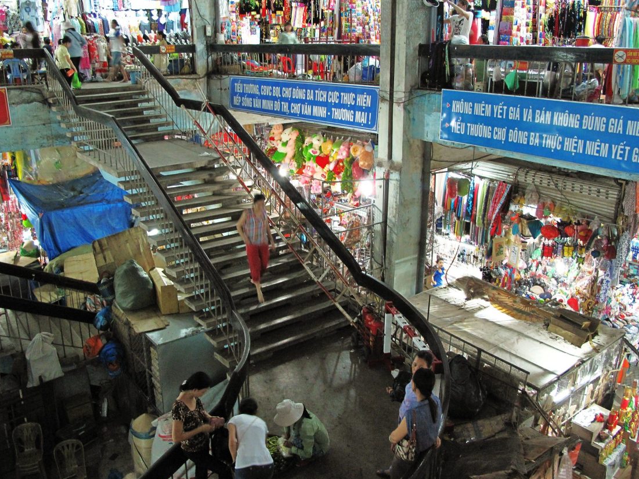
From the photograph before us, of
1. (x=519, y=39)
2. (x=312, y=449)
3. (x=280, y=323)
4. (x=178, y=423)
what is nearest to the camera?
(x=178, y=423)

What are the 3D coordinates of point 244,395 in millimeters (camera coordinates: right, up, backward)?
(-985, -2032, -7100)

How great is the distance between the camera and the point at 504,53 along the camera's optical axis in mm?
7840

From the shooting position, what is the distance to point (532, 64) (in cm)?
957

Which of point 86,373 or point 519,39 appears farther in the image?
point 519,39

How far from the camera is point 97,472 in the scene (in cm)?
961

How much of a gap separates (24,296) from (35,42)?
623 centimetres

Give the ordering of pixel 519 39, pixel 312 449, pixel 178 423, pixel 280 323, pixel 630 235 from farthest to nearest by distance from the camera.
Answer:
pixel 519 39 > pixel 630 235 > pixel 280 323 > pixel 312 449 > pixel 178 423

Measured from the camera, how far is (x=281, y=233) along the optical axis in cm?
965

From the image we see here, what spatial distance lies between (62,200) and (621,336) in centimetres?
1227

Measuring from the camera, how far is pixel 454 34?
396 inches

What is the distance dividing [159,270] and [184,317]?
5.65 feet

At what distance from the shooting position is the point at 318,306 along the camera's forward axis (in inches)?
350

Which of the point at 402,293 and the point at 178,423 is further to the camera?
the point at 402,293

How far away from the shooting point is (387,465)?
6.27m

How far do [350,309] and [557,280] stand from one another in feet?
15.7

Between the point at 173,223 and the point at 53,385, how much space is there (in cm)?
462

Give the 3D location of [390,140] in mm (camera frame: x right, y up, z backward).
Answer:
(1225, 1724, -9415)

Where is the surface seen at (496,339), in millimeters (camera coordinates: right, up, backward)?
(2631, -1489, -8146)

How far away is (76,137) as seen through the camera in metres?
11.9

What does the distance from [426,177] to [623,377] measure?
509 centimetres

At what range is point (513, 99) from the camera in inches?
296

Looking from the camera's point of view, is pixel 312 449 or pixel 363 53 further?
pixel 363 53
